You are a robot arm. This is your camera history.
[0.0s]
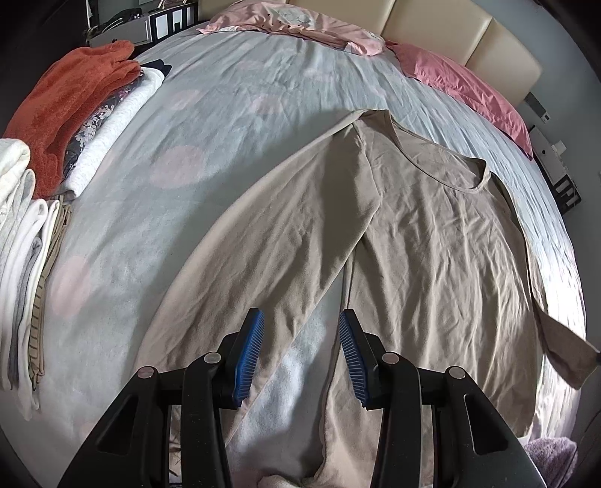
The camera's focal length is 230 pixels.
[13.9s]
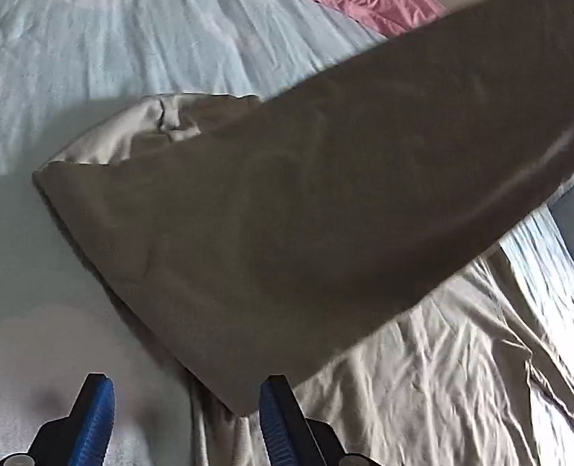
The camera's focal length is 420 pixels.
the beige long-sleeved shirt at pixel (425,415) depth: 258 mm
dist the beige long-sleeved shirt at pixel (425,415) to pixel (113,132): 266 mm
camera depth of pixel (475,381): 316 mm
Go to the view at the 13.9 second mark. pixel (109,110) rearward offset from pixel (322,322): 60 mm
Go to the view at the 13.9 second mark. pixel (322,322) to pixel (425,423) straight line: 142 mm
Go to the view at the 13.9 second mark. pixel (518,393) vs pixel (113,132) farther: Pixel (518,393)
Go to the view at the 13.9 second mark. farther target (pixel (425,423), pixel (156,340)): Pixel (425,423)
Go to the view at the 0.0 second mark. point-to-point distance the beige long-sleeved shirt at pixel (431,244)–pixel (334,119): 237 mm
